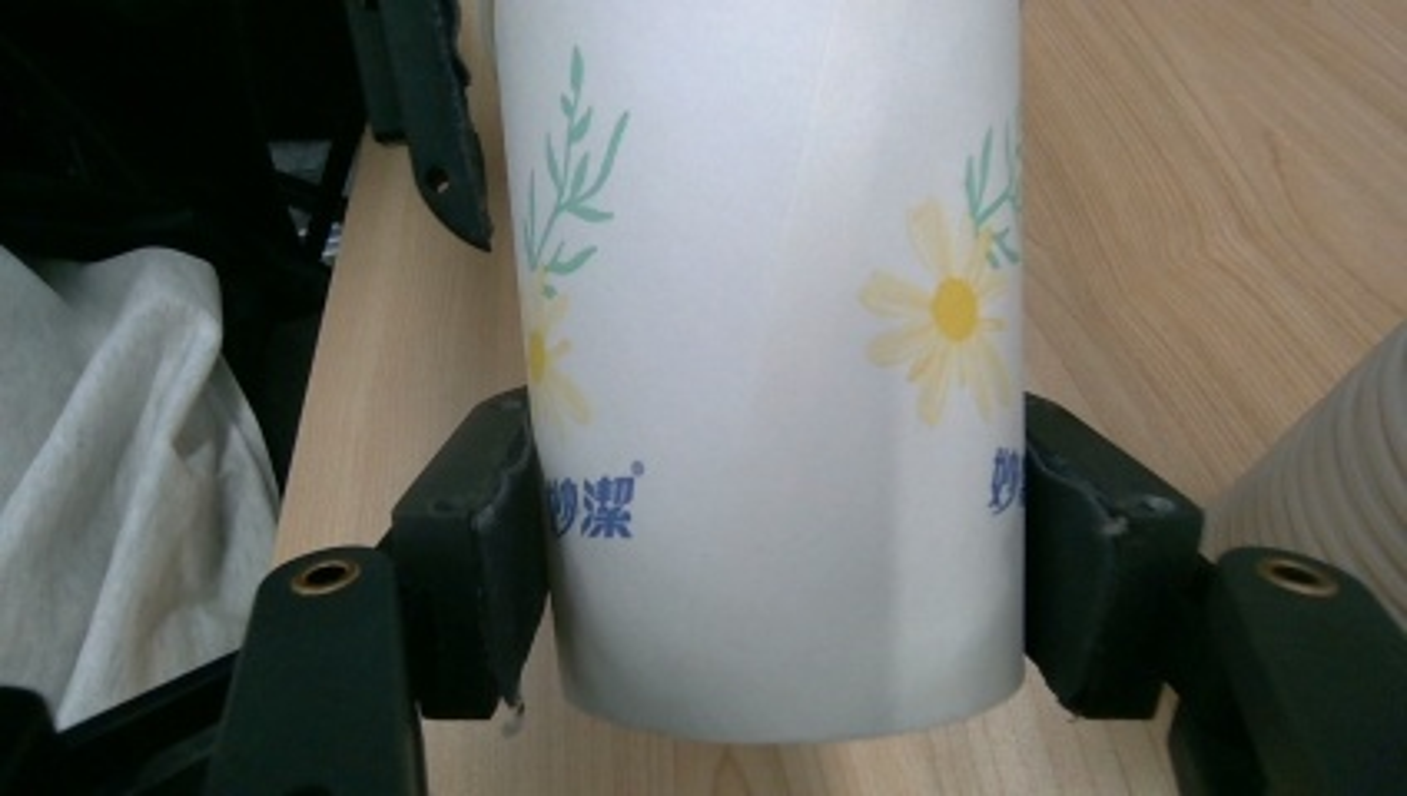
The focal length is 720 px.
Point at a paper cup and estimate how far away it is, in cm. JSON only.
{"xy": [764, 147], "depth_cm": 6.4}
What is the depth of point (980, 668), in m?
0.074
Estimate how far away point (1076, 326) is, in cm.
22.2
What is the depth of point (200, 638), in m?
0.204
